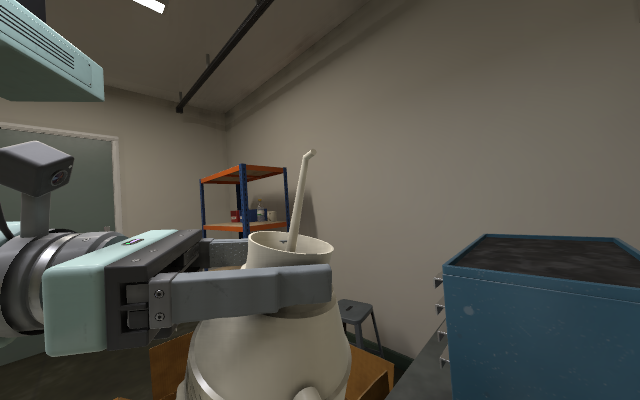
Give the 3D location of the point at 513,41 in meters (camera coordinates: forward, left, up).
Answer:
(1.105, -0.940, 0.770)

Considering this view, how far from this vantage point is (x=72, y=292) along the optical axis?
0.383ft

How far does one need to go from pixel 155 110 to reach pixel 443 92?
122.12 inches

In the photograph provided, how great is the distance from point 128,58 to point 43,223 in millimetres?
2793

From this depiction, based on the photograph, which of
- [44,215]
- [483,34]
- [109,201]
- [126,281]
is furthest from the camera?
[109,201]

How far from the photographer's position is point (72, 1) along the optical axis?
1.499 m

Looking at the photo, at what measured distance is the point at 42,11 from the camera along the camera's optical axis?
0.481 m

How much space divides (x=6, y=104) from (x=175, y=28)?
1693 millimetres

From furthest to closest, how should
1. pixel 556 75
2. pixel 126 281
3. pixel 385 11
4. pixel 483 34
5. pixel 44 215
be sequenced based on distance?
pixel 385 11, pixel 483 34, pixel 556 75, pixel 44 215, pixel 126 281

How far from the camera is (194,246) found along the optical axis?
207 millimetres

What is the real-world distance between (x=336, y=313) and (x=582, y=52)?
151.1cm

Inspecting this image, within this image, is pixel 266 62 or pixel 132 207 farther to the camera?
pixel 132 207

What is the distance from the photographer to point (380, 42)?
159.2 cm

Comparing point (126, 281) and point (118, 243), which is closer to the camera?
point (126, 281)

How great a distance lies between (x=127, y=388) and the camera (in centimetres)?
154.1

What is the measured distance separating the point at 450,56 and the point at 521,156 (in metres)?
0.678

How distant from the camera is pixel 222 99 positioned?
2.937 m

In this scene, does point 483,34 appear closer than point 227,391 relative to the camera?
No

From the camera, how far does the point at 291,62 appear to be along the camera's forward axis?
7.442 ft

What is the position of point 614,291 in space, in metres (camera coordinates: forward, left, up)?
(0.286, -0.371, -0.115)

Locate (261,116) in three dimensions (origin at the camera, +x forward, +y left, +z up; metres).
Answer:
(2.677, 0.689, 0.983)

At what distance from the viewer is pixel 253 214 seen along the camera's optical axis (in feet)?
7.354

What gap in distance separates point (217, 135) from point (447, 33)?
2.958 metres
